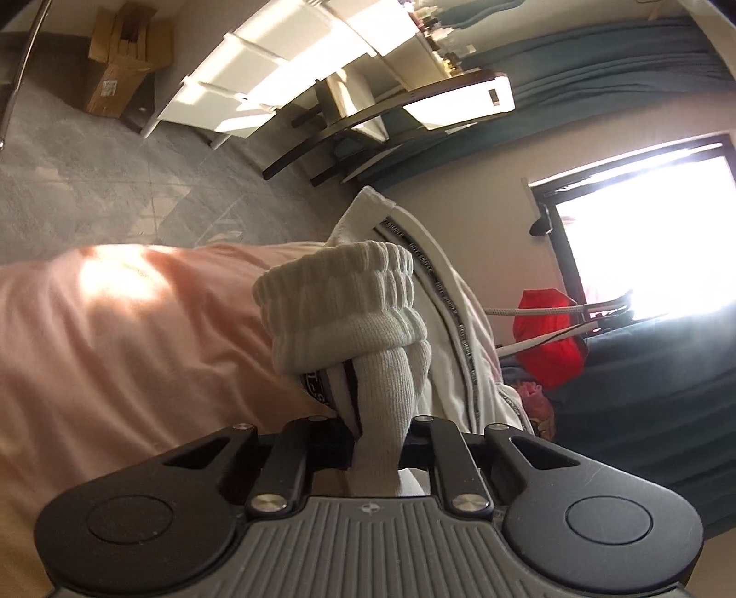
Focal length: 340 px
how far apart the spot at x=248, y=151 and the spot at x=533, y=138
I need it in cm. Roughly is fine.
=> 137 cm
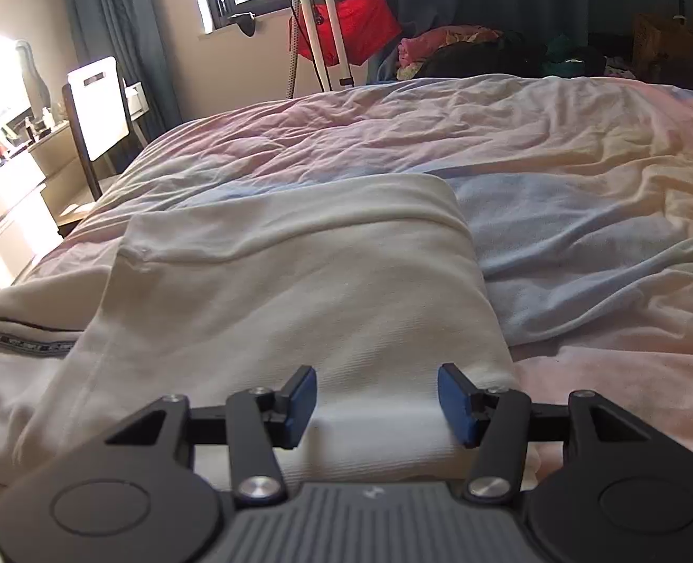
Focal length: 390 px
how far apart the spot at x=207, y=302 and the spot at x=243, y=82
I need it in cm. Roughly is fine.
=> 180 cm
